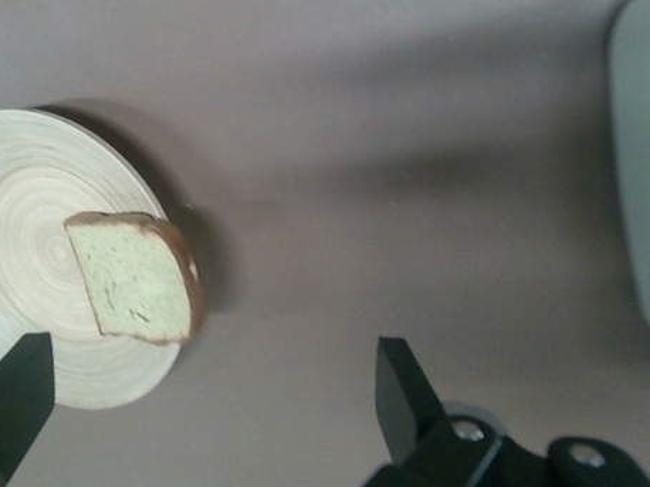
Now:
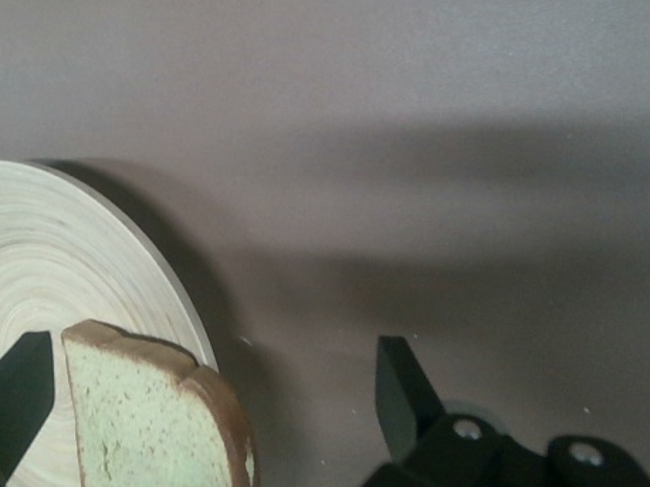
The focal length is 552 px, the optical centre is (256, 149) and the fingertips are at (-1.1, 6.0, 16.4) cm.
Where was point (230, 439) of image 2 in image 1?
[178, 254]
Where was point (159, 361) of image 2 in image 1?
[129, 220]
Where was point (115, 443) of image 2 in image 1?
[112, 283]
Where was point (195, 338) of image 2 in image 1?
[151, 205]
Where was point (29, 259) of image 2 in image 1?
[31, 178]
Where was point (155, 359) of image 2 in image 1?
[126, 220]
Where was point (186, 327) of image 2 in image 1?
[145, 199]
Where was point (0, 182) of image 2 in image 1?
[1, 126]
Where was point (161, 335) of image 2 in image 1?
[130, 209]
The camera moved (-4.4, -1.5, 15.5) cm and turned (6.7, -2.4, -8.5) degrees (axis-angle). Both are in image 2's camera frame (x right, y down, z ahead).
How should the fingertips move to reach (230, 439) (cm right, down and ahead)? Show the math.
Match in image 1: (178, 254)
Lens distortion: small
Corrected for the turn = (178, 254) rotated by (-6.7, 2.4, 8.5) degrees = (180, 310)
Shift in y = 310 - 439 = -129 px
Pixels from centre = 310 - 149 = 161 px
Depth = (focal length · move down - pixels from centre · move ahead) / shift = (552 · (-1.5) - 161 · 15.5) / (-129) = (-828 - 2495.5) / (-129) = -3323.5 / (-129) = 25.8 cm
Right of the camera = (x - centre x) · depth / focal length = (230 - 256) · 25.8 / 552 = -1.2 cm
Down from the camera = (y - centre y) · depth / focal length = (439 - 149) · 25.8 / 552 = 13.6 cm
Offset = (right, down, depth) - fingertips = (-1.2, 13.6, 25.8) - (-1.1, 6.0, 16.4) = (-0.1, 7.6, 9.4) cm
If I closed now, would that point be between the fingertips? no
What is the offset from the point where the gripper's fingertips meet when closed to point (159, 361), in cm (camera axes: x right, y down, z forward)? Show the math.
Match in image 1: (129, 220)
Lens distortion: small
Corrected for the turn = (129, 220) rotated by (-6.7, 2.4, 8.5) degrees = (137, 267)
Shift in y = 267 - 361 = -94 px
Pixels from centre = 267 - 149 = 118 px
Depth = (focal length · move down - pixels from centre · move ahead) / shift = (552 · (-1.5) - 118 · 15.5) / (-94) = (-828 - 1829) / (-94) = -2657 / (-94) = 28.3 cm
Right of the camera = (x - centre x) · depth / focal length = (159 - 256) · 28.3 / 552 = -5.0 cm
Down from the camera = (y - centre y) · depth / focal length = (361 - 149) · 28.3 / 552 = 10.9 cm
Offset = (right, down, depth) - fingertips = (-5.0, 10.9, 28.3) - (-1.1, 6.0, 16.4) = (-3.9, 4.9, 11.9) cm
If I closed now, would that point be between the fingertips? no
